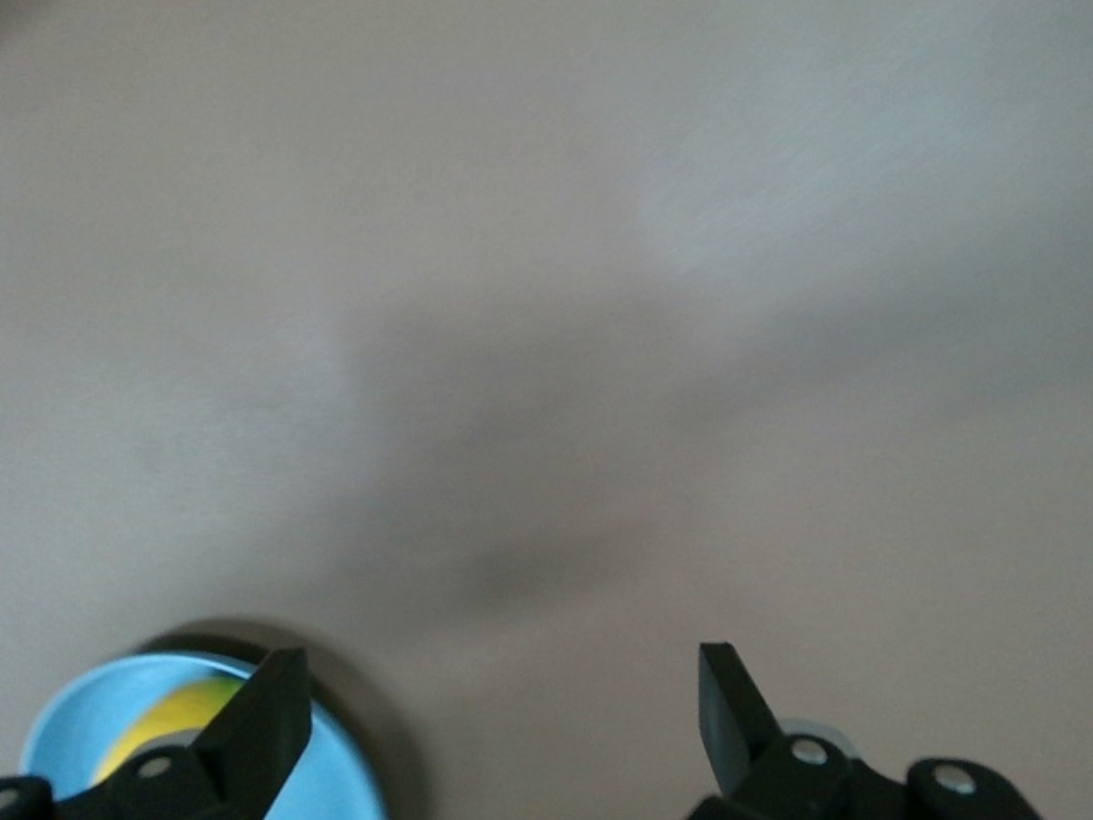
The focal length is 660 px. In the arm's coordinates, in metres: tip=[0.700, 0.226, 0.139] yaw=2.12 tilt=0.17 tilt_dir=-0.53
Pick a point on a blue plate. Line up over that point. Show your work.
Blue plate: at (77, 726)
Spot straight below the gripper: (571, 482)
Gap right in the picture ≈ -0.242 m
Gap up in the picture ≈ -0.122 m
Picture right, in the arm's axes = (cos(yaw), sin(yaw)) = (cos(2.12), sin(2.12)) = (-0.522, 0.853)
Picture up, in the arm's axes = (-sin(yaw), cos(yaw)) = (-0.853, -0.522)
Move = gap right × picture right + gap up × picture up = -0.242 × (-0.522, 0.853) + (-0.122) × (-0.853, -0.522) = (0.230, -0.143) m
New position = tip + move = (0.700, 0.226) + (0.230, -0.143) = (0.930, 0.083) m
Length of the move = √(0.230² + (-0.143)²) = 0.271 m
Already lined up (within 0.02 m)? 0.271 ≥ 0.02, so no
